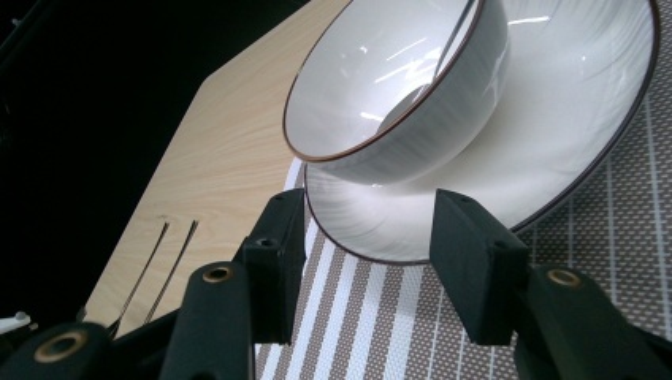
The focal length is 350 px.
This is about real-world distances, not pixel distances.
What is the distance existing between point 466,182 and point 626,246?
6.7cm

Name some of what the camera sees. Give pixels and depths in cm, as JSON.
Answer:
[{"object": "plate", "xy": [571, 143], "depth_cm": 14.1}, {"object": "bowl", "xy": [397, 103], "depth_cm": 20.9}]

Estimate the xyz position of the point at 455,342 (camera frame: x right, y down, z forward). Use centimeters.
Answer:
(5.1, 6.6, 14.7)

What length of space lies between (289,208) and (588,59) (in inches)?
5.98

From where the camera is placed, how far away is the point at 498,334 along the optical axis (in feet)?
0.242

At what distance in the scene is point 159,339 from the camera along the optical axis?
6.4 cm

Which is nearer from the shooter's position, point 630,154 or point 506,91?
point 630,154

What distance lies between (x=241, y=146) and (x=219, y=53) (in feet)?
3.731

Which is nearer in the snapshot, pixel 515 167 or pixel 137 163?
pixel 515 167

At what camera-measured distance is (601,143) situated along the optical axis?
119 millimetres

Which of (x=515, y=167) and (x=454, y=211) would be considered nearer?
(x=454, y=211)

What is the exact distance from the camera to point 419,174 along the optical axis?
15.1 centimetres

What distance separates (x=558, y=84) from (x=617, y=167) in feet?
0.155

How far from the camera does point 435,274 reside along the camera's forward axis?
16.8 centimetres

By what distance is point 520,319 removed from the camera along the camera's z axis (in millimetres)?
68

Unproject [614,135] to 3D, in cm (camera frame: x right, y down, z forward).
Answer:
(9.3, -1.8, 11.4)

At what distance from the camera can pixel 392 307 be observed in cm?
17.6

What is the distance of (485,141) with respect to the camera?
174 mm
